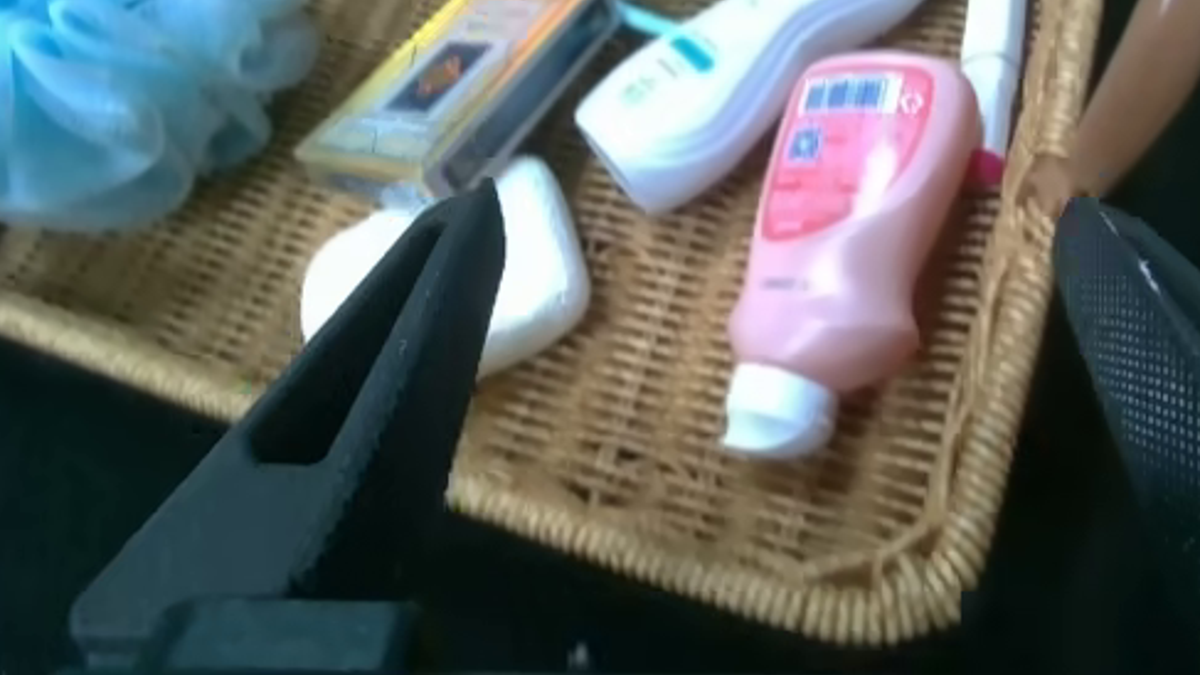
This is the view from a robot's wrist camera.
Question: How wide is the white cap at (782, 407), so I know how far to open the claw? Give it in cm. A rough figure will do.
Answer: 3 cm

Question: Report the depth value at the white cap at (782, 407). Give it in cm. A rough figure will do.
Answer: 20 cm

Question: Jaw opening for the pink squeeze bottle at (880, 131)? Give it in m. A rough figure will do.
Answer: 0.04 m

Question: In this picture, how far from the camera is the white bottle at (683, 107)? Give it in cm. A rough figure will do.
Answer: 23 cm

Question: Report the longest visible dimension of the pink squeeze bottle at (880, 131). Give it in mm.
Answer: 112 mm

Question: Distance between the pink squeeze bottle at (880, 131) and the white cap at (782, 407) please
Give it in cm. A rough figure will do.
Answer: 8 cm

